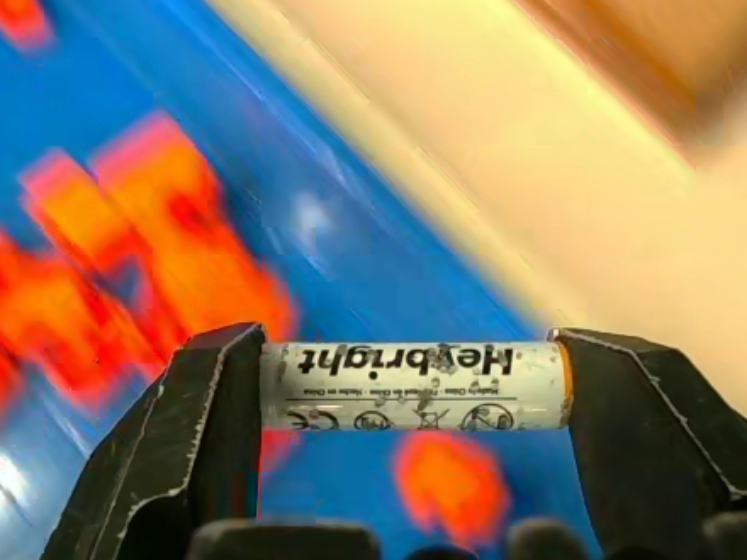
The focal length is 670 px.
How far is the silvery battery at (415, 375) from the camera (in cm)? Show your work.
Physical span ≈ 1.3 cm
Edge pixels: (415, 342), (416, 427)
Apparent span = √((416 - 415)² + (427 - 342)²) = 85 px
Distance = focal length × physical span / apparent span = 670 × 1.3 / 85 = 10.2 cm
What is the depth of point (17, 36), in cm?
23.6
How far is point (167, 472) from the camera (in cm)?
6.3
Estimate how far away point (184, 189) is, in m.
0.214
